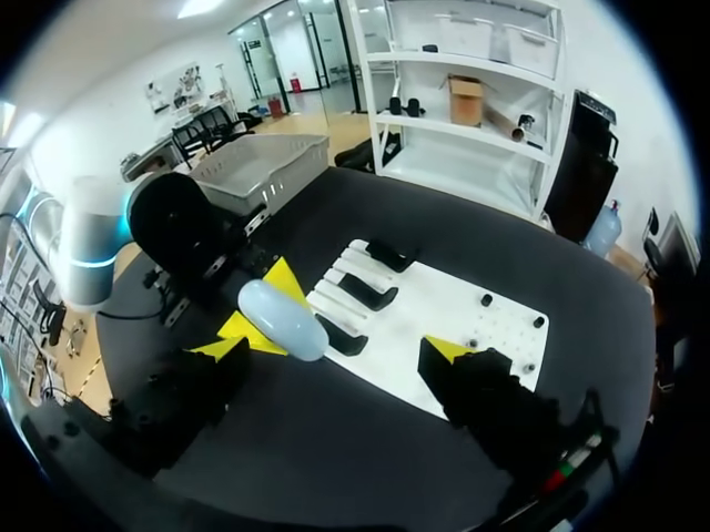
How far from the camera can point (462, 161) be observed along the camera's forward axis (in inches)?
59.47

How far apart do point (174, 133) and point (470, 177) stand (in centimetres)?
382.7

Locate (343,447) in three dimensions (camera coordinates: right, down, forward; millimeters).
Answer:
(2, 181, 171)

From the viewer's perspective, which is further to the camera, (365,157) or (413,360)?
(365,157)

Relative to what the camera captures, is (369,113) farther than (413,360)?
Yes

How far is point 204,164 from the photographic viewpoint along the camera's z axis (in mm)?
521

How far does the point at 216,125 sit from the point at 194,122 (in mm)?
472

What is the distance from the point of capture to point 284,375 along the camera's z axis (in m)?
0.230

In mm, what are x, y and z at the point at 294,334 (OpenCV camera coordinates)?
(-22, 36, 107)

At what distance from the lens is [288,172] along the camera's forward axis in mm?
407

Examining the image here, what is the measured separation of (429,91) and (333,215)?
5.116ft

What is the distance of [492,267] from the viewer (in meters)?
0.271

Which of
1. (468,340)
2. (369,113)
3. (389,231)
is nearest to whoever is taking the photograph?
(468,340)

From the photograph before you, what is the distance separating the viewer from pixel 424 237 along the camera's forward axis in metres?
0.324

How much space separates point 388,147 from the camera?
1689 mm

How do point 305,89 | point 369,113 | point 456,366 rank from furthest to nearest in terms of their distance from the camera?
point 305,89
point 369,113
point 456,366

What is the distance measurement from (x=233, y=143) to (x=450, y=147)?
164.8 centimetres

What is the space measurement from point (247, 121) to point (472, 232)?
4.373 m

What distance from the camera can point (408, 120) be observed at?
3.804 ft

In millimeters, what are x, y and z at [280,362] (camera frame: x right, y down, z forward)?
(-69, 117, 239)

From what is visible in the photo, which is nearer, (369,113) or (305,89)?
(369,113)

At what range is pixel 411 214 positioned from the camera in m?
0.361

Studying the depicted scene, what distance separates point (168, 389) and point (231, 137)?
3164 millimetres
